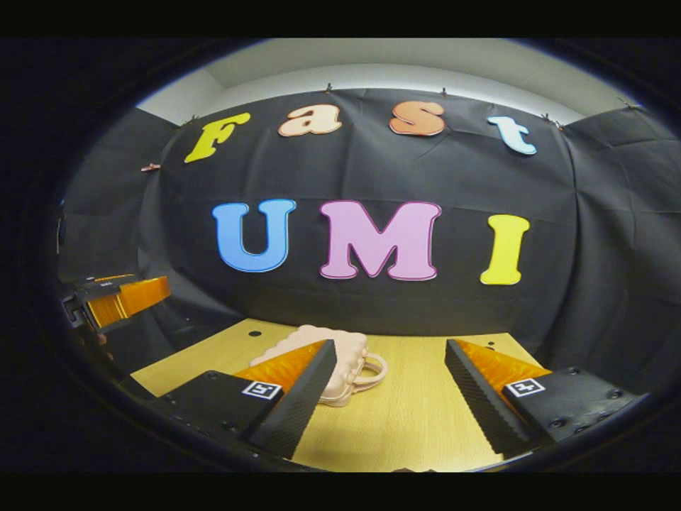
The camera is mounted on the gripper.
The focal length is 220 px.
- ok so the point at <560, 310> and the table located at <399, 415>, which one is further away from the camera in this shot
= point at <560, 310>
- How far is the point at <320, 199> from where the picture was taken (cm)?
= 64.1
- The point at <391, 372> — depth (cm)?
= 47.7
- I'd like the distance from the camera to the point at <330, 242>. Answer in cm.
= 65.8
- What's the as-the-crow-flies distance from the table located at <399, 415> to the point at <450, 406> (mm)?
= 120
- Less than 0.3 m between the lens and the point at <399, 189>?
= no
